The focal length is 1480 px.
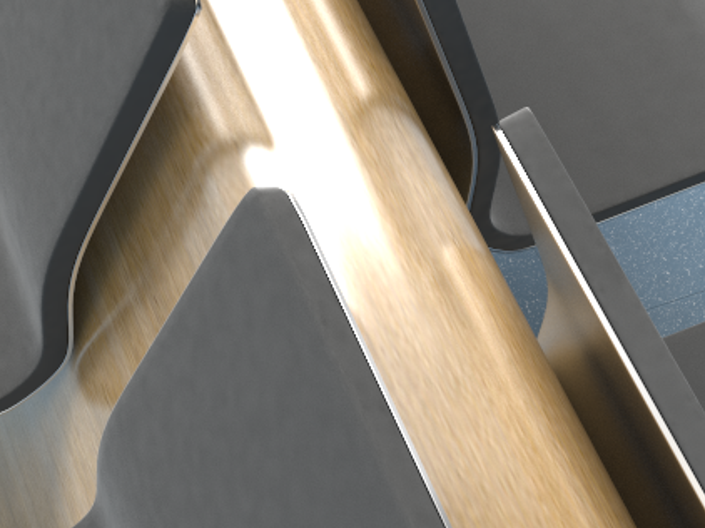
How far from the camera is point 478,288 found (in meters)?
1.11

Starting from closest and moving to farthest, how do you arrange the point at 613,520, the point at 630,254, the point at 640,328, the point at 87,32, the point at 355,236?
1. the point at 640,328
2. the point at 613,520
3. the point at 355,236
4. the point at 87,32
5. the point at 630,254

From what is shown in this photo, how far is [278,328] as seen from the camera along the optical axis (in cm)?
98

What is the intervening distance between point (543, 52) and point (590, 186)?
185mm

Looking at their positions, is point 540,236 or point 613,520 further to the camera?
point 540,236

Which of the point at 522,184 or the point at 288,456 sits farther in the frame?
the point at 522,184

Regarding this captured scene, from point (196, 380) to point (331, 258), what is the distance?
14 cm

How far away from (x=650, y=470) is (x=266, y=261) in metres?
0.42

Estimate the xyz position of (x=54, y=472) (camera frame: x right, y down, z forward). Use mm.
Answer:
(-310, 216, 1515)

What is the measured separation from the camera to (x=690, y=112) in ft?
5.57

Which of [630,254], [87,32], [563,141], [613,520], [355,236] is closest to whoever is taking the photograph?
[613,520]

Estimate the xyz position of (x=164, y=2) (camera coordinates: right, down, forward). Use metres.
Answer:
(-0.14, -0.19, 1.08)

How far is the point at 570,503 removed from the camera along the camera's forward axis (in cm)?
102

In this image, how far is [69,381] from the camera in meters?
1.46

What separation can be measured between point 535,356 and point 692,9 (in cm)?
81

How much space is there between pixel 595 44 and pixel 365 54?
1.93ft

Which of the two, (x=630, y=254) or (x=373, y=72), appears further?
(x=630, y=254)

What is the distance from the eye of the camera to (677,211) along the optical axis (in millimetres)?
2131

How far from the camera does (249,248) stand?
39.6 inches

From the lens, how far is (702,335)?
1.56 metres

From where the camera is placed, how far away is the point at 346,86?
1190 mm

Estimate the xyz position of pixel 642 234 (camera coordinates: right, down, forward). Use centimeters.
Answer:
(40, -4, 210)

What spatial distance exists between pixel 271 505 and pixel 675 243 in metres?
1.22
